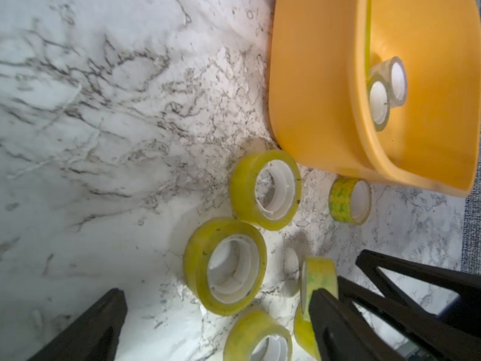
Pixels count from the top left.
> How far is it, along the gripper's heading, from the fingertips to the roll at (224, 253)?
3 cm
